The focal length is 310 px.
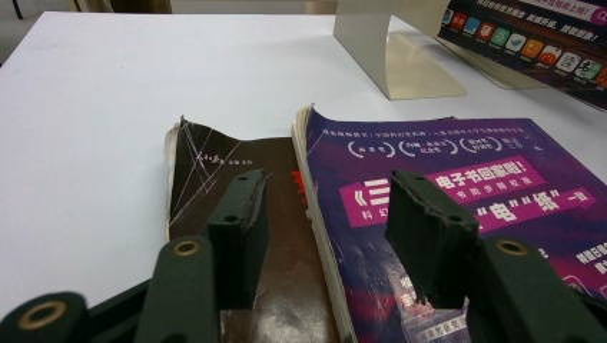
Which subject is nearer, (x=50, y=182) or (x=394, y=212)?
(x=394, y=212)

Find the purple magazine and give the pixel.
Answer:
[513, 197]

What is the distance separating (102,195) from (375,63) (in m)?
0.228

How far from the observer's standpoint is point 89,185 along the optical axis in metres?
0.168

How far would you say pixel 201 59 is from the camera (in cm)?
27.9

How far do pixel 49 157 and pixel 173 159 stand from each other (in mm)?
88

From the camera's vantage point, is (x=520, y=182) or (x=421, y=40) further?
(x=421, y=40)

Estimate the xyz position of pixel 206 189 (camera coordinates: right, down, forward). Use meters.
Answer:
(-0.049, 0.009, 0.158)

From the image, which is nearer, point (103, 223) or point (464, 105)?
point (103, 223)

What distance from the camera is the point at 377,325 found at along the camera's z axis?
0.119m

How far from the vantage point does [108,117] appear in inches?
8.23

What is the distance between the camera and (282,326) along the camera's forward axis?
0.401 ft

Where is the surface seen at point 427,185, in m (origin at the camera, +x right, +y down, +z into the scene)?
(0.036, 0.004, 0.089)

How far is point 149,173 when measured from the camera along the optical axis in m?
0.179

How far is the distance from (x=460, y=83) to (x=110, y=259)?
1.023 ft

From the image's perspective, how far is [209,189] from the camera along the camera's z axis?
0.159 metres

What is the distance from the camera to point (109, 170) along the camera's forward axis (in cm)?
17.7

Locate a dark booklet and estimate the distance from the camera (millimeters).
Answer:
(288, 239), 150 millimeters

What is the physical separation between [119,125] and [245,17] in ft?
0.728
